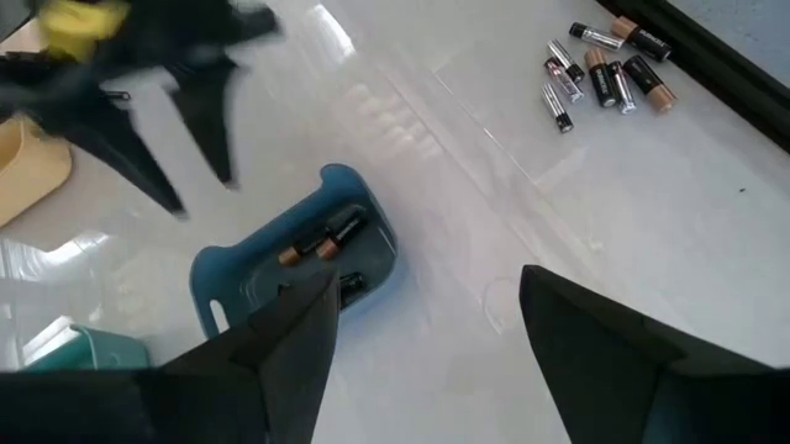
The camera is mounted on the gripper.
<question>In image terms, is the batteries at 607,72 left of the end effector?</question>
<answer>no</answer>
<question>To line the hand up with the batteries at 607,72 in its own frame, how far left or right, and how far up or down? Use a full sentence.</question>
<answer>The sideways and vertical offset from the gripper's axis to the batteries at 607,72 is 6.2 inches to the right and 2.2 inches up.</answer>
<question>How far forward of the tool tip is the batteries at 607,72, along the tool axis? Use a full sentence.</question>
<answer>The along-axis distance from the fingertips to the batteries at 607,72 works out to 9.3 inches.</answer>
